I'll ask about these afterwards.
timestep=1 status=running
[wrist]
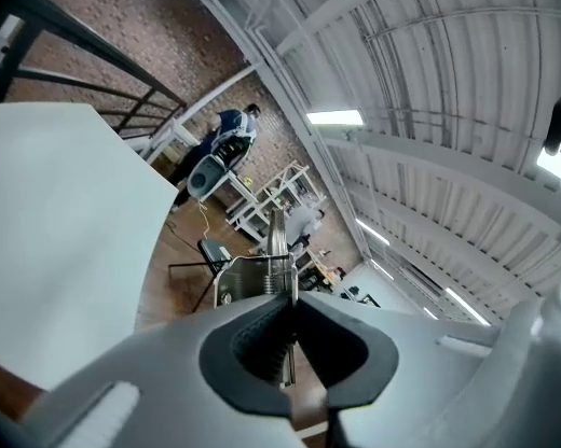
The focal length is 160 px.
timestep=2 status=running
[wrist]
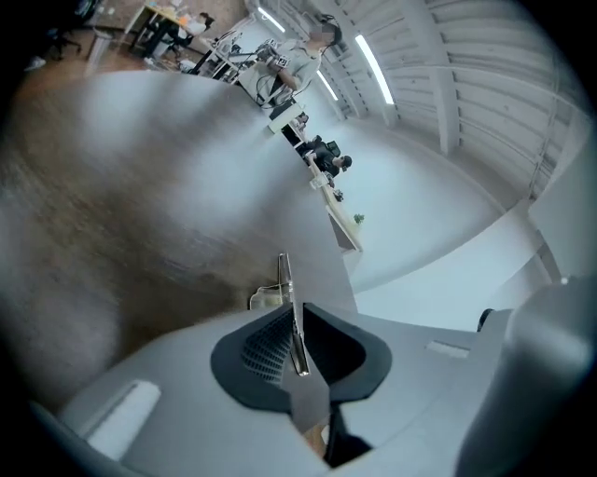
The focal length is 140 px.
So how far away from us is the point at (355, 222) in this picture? 1.98 m
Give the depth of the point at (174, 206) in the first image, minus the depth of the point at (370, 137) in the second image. -0.96 m
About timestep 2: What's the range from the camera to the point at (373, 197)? 2.07 m
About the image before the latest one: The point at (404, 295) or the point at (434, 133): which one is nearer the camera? the point at (434, 133)
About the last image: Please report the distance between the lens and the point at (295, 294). 0.22 m
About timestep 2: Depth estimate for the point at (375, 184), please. 2.15 m
